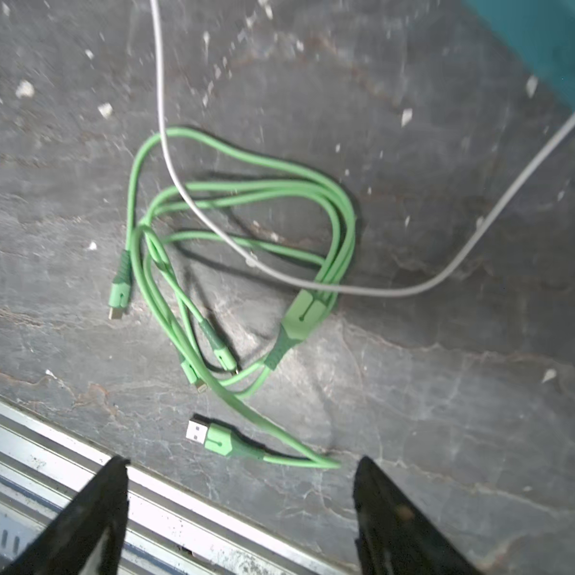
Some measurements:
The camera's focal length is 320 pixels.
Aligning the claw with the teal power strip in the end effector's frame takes 11.6 cm to the right and 11.2 cm up.
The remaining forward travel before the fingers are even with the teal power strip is 8.2 cm.
